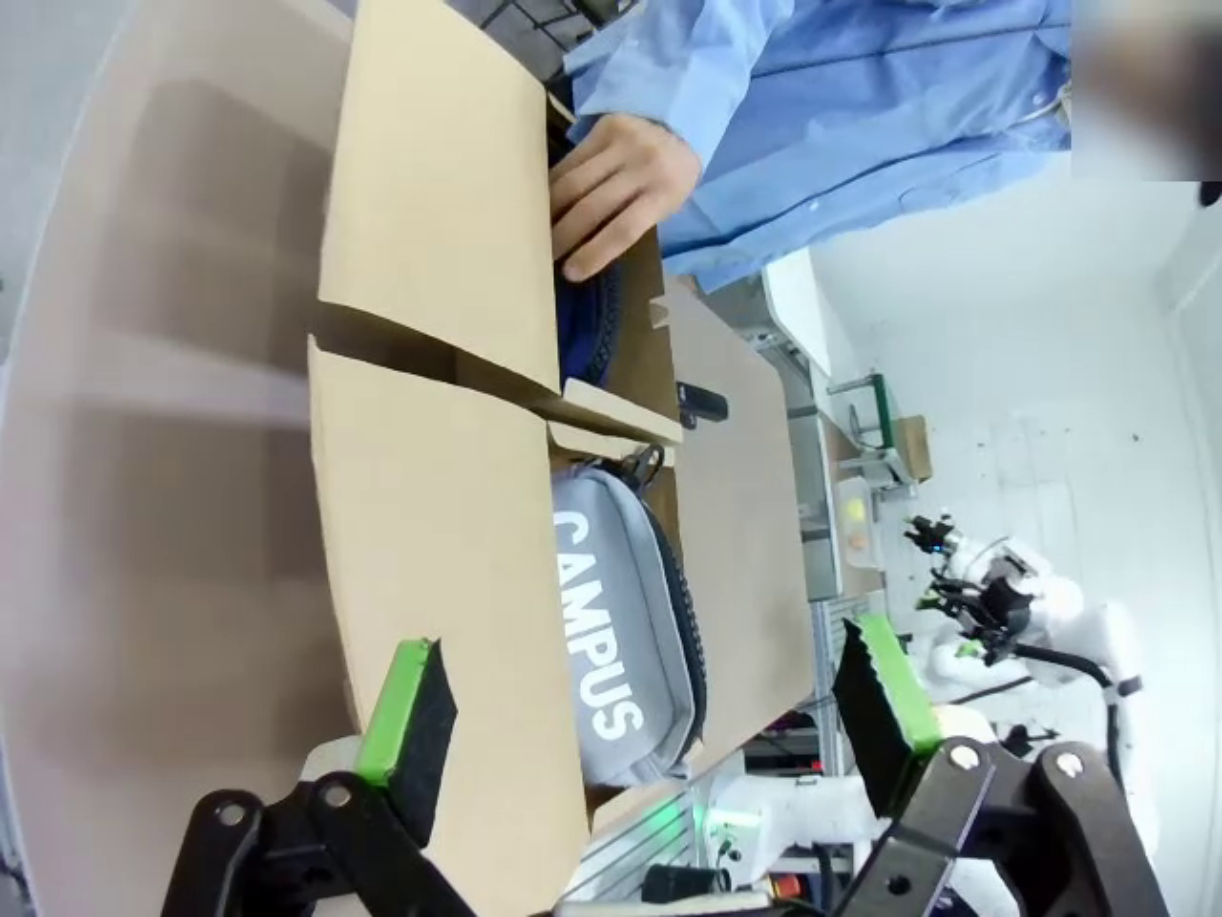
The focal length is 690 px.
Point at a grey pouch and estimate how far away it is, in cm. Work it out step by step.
Position in the image: (621, 650)
Edges: (611, 471), (651, 782)
Span in the image = sqrt((651 - 611)^2 + (782 - 471)^2) = 314 px
Physical span ≈ 18.8 cm
Distance from the camera = focal length * physical span / span in the image = 690 * 18.8 / 314 = 41.3 cm
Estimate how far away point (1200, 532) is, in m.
2.28
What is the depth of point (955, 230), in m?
2.55
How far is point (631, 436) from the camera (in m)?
0.51
